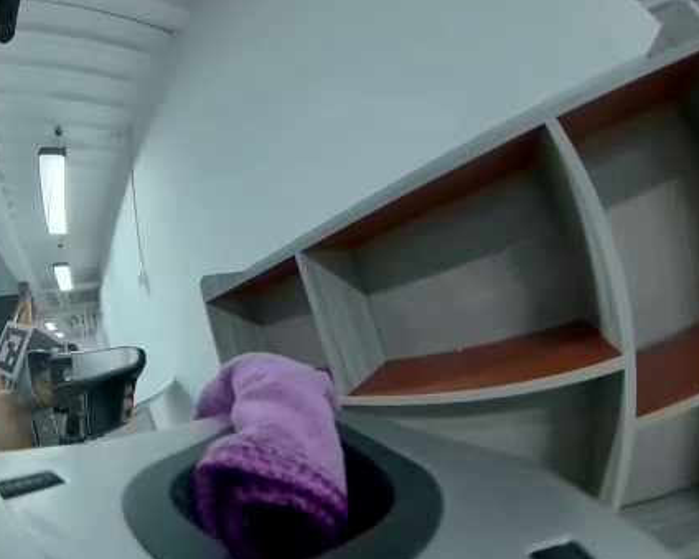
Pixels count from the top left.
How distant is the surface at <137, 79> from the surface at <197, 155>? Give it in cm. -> 121.2 cm
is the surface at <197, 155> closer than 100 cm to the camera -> yes
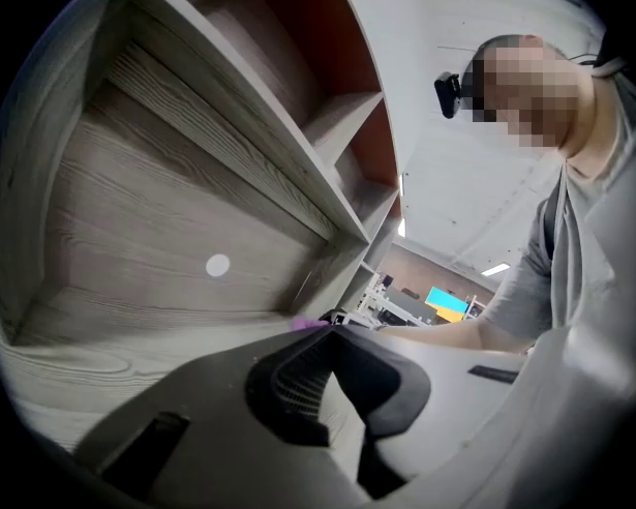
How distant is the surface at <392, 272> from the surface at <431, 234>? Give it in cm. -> 176.5 cm
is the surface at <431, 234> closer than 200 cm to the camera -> no
